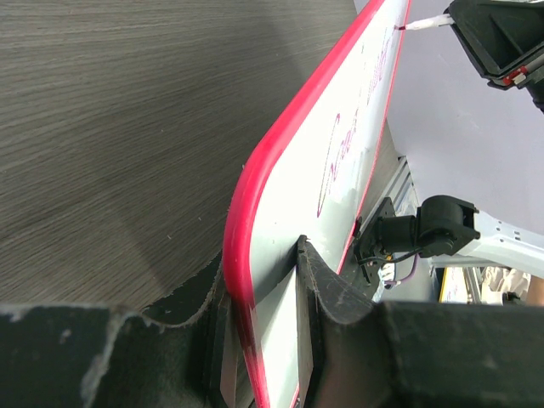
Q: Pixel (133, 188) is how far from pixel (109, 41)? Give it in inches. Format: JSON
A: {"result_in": 4.3}
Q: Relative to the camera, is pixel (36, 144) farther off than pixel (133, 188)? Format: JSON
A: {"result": false}
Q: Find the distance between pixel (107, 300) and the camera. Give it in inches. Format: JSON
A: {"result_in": 8.5}
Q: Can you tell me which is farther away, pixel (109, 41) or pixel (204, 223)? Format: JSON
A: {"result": "pixel (204, 223)"}
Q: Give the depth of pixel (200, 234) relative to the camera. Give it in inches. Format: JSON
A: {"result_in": 11.2}
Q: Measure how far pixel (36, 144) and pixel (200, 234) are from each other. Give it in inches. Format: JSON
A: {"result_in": 5.2}
